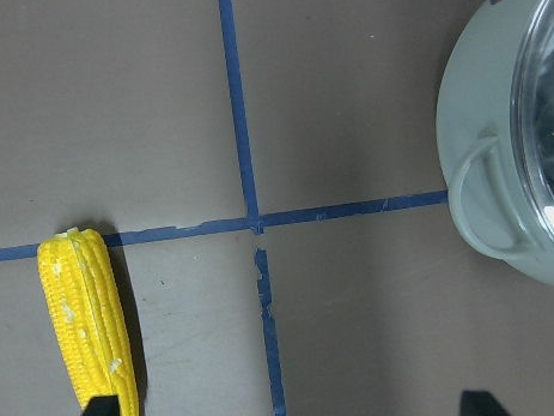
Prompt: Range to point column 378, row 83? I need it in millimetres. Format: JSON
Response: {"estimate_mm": 436}

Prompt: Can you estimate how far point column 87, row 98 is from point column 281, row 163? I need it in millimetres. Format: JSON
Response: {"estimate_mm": 160}

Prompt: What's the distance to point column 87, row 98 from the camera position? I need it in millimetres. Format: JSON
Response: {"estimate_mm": 424}

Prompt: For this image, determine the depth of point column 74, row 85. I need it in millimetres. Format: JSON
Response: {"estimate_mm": 422}

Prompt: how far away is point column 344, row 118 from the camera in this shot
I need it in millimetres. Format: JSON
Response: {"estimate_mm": 437}

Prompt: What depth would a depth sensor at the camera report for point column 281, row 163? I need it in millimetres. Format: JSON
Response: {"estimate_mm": 437}

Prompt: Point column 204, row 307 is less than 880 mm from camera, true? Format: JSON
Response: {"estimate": true}

